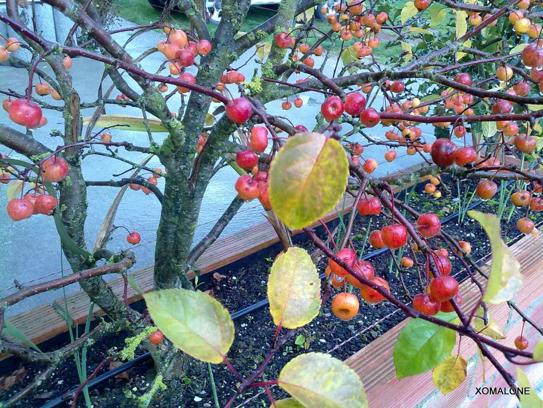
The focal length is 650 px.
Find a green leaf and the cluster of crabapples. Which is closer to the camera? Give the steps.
Green leaf: pixel (307, 179), depth ≈ 38.2 cm
Cluster of crabapples: pixel (393, 241), depth ≈ 58.0 cm
Depths: 38.2 < 58.0
Closer: green leaf
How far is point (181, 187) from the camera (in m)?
0.841
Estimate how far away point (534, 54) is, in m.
0.691
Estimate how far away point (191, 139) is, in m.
0.820
